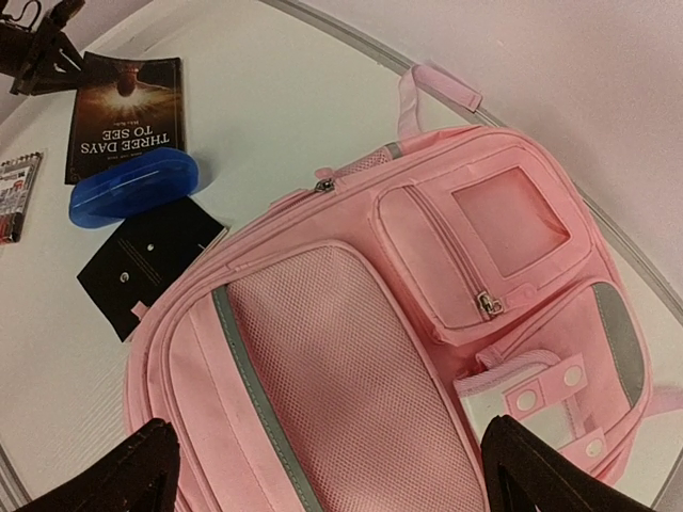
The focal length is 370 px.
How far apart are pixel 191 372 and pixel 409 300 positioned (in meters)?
0.135

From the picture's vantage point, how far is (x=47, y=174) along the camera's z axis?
404mm

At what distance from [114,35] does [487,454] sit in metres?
0.763

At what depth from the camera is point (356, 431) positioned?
191mm

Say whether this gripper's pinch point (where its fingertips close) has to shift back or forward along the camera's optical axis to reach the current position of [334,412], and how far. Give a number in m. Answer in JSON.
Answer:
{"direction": "forward", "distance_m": 0.101}

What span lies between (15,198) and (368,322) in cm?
51.9

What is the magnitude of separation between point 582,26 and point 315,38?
354mm

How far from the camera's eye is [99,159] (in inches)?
14.55

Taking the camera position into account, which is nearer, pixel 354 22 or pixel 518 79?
pixel 518 79

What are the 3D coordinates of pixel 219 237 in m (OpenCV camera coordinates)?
(-0.117, -0.020, 0.363)

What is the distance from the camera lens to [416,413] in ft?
0.626

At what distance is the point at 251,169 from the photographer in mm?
390

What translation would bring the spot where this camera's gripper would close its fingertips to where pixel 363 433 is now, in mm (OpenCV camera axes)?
(14, 48, 96)

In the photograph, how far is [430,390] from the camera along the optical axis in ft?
0.630

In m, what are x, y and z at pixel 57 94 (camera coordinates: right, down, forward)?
(-0.471, -0.277, 0.461)

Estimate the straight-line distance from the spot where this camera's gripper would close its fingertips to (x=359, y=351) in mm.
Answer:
111

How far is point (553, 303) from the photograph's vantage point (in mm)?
213

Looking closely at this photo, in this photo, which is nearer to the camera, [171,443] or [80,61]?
[171,443]

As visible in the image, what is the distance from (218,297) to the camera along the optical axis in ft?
0.690

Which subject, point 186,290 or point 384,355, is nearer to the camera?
point 384,355

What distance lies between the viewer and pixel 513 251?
223 mm

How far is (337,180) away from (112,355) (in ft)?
0.939

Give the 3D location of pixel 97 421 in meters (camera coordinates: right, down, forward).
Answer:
(-0.244, 0.170, 0.300)

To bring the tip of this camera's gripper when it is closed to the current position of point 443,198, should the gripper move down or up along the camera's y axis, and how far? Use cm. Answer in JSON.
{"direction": "up", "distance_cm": 9.0}

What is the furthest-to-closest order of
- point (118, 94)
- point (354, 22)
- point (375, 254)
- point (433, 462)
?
1. point (354, 22)
2. point (118, 94)
3. point (375, 254)
4. point (433, 462)

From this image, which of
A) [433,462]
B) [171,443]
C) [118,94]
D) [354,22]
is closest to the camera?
[171,443]

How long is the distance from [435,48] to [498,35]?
0.103m
